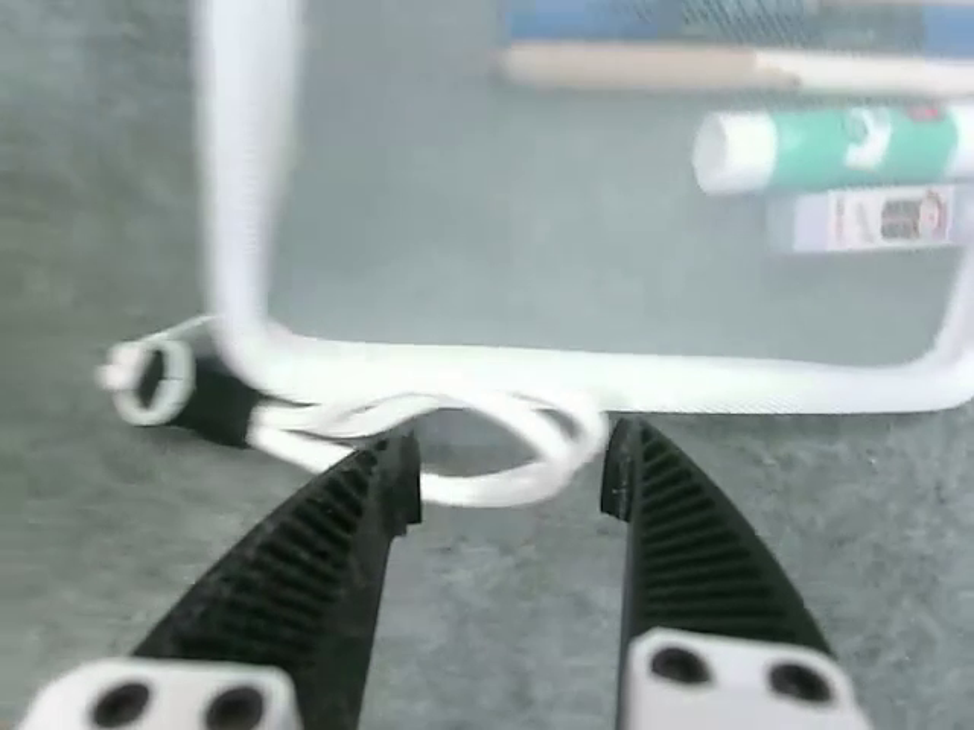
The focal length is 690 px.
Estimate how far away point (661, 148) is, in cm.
17.5
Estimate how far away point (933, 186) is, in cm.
18.4
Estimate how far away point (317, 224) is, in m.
0.170
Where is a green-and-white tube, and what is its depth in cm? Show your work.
Position in the image: (860, 145)
Edge pixels: (832, 110), (835, 187)
Apparent size = sqrt((835 - 832)^2 + (187 - 110)^2) = 77 px
Physical size: about 2.0 cm
Depth = focal length * physical size / apparent size = 690 * 2.0 / 77 = 17.9 cm
